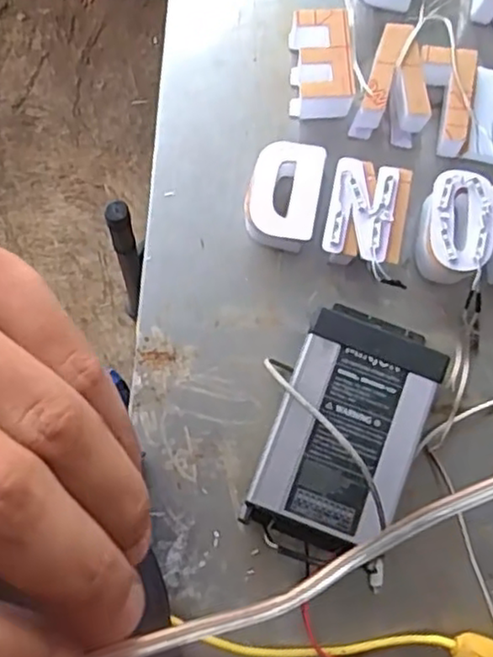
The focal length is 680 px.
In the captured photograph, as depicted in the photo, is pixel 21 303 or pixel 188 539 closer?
pixel 21 303

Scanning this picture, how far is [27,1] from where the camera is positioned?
4.818ft

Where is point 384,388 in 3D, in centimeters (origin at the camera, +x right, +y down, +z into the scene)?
(10.9, 4.6, 53.5)

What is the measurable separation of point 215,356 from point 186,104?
0.780 feet

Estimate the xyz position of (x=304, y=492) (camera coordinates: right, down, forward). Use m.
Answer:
(0.045, 0.123, 0.521)

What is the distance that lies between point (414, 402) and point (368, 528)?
0.335ft

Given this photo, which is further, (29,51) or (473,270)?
(29,51)

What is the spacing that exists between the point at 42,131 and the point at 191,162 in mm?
936

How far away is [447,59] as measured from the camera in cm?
57.6

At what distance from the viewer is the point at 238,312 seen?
585 mm

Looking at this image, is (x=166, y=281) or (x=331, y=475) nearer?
(x=331, y=475)

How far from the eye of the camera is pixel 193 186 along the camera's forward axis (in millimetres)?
605

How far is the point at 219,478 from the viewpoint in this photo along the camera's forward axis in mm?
572

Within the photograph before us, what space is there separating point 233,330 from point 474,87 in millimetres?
306

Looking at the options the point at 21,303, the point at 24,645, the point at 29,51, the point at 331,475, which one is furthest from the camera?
the point at 29,51

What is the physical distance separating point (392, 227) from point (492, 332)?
13.3 centimetres

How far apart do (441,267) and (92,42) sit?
118.0 cm

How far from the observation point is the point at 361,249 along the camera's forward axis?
1.804 ft

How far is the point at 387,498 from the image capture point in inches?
20.21

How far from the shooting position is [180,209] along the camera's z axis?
1.973 ft

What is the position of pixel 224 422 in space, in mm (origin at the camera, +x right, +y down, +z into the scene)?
(-18, 77, 578)

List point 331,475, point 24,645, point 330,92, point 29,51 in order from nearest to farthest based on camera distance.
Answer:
point 24,645 < point 331,475 < point 330,92 < point 29,51

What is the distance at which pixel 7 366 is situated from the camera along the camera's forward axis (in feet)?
0.457
